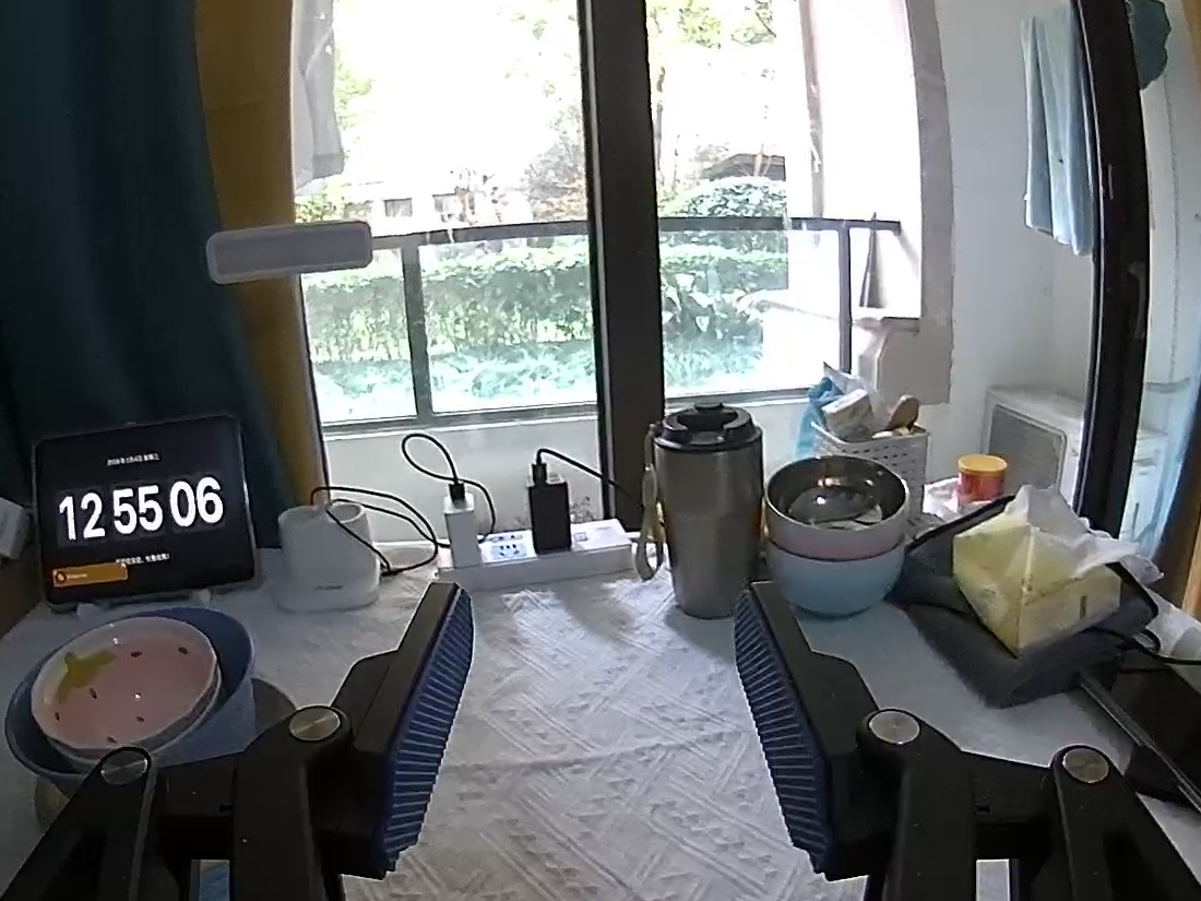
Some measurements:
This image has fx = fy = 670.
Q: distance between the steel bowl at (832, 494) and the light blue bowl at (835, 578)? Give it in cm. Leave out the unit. 8.5
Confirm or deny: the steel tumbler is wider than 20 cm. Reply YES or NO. NO
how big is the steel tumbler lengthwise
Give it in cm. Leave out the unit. 18.2
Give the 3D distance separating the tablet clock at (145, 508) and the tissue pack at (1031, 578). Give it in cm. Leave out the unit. 77.3
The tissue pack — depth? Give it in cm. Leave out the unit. 38.9
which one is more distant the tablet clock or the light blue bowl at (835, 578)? tablet clock
